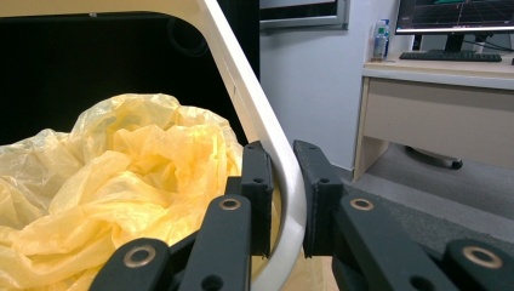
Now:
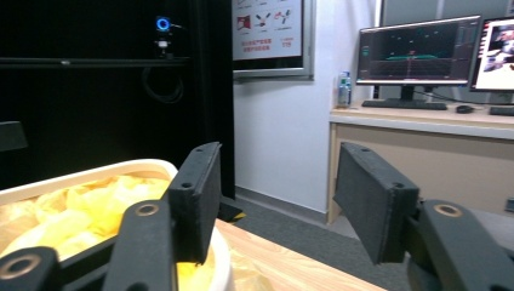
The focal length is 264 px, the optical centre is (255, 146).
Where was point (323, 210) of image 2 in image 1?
[349, 167]
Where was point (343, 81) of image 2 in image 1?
[381, 31]
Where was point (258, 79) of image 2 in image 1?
[287, 29]
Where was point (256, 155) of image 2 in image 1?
[283, 111]
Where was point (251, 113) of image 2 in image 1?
[278, 67]
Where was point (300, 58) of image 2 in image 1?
[333, 5]
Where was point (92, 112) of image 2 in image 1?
[122, 66]
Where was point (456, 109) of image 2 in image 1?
[511, 61]
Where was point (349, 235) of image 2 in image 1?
[375, 193]
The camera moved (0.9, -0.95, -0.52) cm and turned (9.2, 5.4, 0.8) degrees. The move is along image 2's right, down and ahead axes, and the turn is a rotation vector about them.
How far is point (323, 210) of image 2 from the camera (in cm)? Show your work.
In image 1: (349, 167)
Lens distortion: small
With the camera's turn undone = (349, 167) rotated by (-9.2, -5.4, -0.8) degrees = (324, 208)
Parallax in y = 208 − 210 = -2 px, too small to triangulate
Estimated depth ≈ 168.3 cm
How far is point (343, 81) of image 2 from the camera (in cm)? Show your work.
In image 1: (381, 31)
Lens distortion: small
With the camera's turn undone = (381, 31) rotated by (-9.2, -5.4, -0.8) degrees = (345, 80)
Parallax in x = 345 − 343 = 2 px, too small to triangulate
Estimated depth ≈ 146.3 cm
